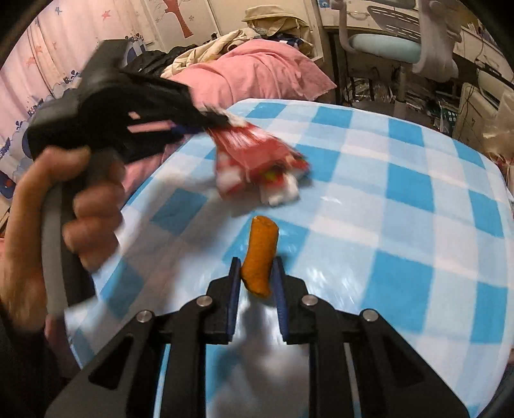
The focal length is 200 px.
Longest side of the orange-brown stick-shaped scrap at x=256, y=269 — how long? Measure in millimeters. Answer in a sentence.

At full length, the orange-brown stick-shaped scrap at x=256, y=269 measures close to 48 millimeters.

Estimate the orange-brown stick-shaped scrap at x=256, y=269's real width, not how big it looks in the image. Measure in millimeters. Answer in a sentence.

The orange-brown stick-shaped scrap at x=256, y=269 has a width of 16 millimeters.

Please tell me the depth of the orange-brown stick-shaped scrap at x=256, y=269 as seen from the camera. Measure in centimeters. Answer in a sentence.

In this image, the depth of the orange-brown stick-shaped scrap at x=256, y=269 is roughly 11.2 centimeters.

